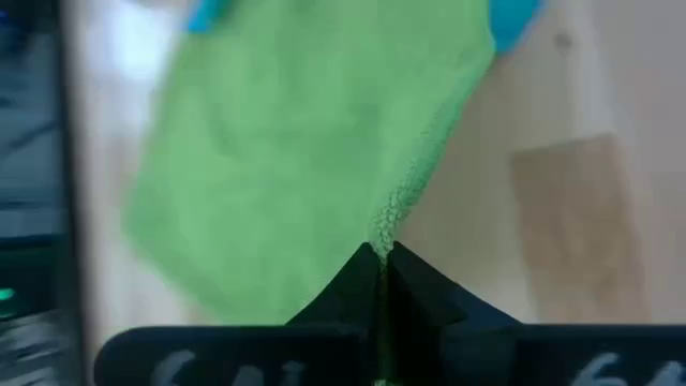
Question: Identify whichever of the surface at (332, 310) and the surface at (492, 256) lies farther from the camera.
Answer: The surface at (492, 256)

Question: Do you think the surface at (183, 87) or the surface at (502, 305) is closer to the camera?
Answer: The surface at (502, 305)

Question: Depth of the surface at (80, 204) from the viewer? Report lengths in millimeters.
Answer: 438 millimeters

